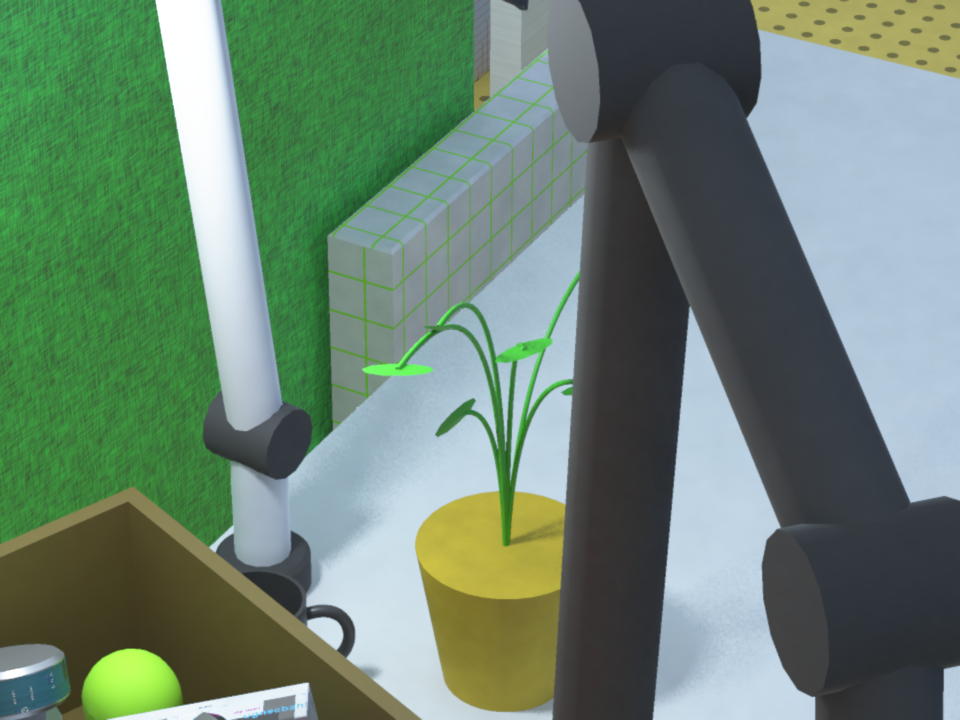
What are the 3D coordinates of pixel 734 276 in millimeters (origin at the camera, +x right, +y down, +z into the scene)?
(132, -43, 1600)

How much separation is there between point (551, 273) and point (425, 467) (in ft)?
1.108

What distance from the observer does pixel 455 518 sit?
235.9cm

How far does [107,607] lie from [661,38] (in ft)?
2.824

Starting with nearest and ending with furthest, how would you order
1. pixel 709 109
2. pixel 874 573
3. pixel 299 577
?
pixel 874 573, pixel 709 109, pixel 299 577

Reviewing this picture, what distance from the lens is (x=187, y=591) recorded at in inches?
89.33

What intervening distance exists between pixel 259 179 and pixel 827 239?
23.92 inches

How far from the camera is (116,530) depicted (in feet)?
7.548

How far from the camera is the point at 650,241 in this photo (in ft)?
5.655

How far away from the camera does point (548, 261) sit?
291.7 cm

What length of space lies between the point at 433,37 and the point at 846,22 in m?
1.552

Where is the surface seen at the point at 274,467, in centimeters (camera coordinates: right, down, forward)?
(-15.9, 8.3, 238.8)

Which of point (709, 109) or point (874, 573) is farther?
point (709, 109)

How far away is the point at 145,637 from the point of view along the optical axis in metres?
2.354

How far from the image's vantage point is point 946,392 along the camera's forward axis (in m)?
2.731

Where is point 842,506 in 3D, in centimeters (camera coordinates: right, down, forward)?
(18.2, 7.3, 154.8)

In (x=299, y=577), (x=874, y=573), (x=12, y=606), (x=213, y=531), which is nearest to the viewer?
(x=874, y=573)

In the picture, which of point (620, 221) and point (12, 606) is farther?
point (12, 606)

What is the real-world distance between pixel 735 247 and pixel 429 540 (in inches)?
30.49

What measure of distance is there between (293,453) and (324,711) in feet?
0.983

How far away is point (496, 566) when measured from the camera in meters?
2.307

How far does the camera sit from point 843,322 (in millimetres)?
2828
